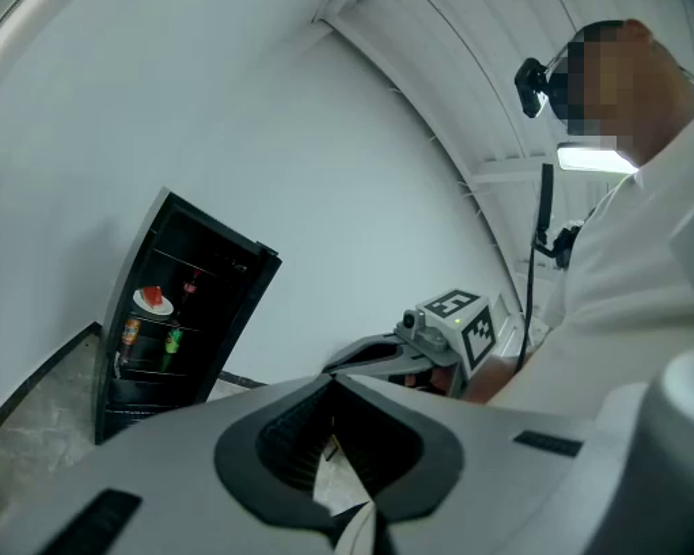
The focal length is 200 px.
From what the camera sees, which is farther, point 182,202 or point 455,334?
point 182,202

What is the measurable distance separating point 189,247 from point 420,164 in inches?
70.80

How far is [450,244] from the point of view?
2.009 m

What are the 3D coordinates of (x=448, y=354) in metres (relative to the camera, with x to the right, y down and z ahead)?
(0.101, 0.076, 0.185)

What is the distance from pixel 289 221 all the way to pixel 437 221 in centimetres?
138.6

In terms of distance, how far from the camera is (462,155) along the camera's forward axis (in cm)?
165.6

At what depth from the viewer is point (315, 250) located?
1.379 metres

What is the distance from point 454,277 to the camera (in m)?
2.164

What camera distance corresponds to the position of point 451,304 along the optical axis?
0.675 feet

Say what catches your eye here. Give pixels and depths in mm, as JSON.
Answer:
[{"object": "plate", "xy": [165, 310], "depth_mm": 560}]

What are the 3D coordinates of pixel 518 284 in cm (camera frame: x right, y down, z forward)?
(283.5, 11.5, 288.0)

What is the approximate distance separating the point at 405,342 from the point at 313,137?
4.650 ft

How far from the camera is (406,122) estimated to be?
1.463m

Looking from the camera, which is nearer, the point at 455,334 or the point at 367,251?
the point at 455,334

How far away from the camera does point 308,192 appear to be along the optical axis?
49.72 inches

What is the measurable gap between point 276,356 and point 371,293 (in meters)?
0.900

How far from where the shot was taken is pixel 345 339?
1.684 metres

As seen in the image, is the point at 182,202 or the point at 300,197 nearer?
the point at 182,202
